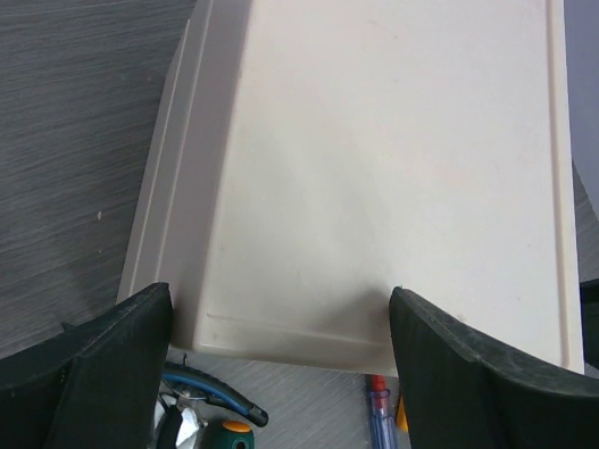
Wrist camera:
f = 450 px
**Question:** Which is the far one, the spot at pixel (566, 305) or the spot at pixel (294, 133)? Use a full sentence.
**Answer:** Out of the spot at pixel (566, 305) and the spot at pixel (294, 133), the one further from the camera is the spot at pixel (566, 305).

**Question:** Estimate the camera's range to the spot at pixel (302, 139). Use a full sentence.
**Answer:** The photo places the spot at pixel (302, 139) at a depth of 14.7 cm.

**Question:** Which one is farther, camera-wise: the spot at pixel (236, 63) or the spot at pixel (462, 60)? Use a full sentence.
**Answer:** When the spot at pixel (236, 63) and the spot at pixel (462, 60) are compared by camera distance, the farther is the spot at pixel (462, 60).

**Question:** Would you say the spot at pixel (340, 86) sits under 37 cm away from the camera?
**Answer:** yes

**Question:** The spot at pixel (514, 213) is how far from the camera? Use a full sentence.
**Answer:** In this image, the depth of the spot at pixel (514, 213) is roughly 18.7 cm.

